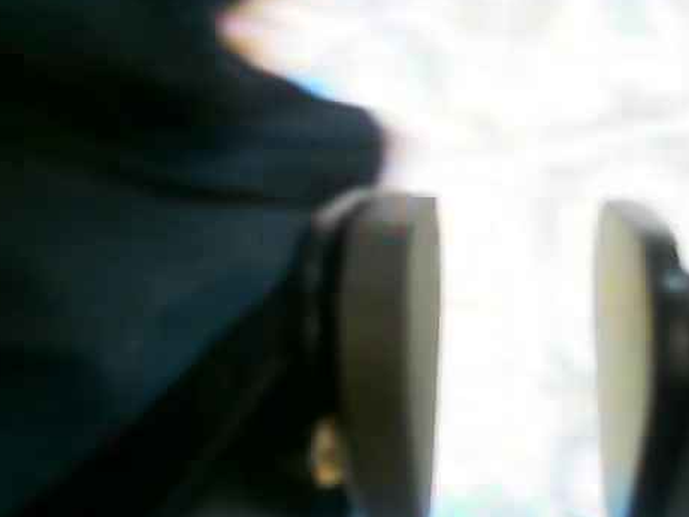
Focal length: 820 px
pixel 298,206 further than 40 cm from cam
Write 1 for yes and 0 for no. 0
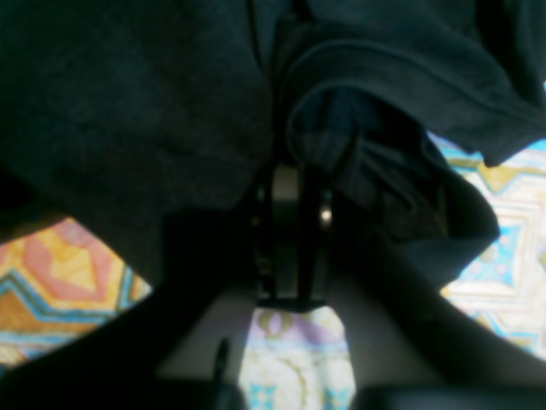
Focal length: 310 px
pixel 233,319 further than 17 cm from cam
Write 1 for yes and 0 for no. 0
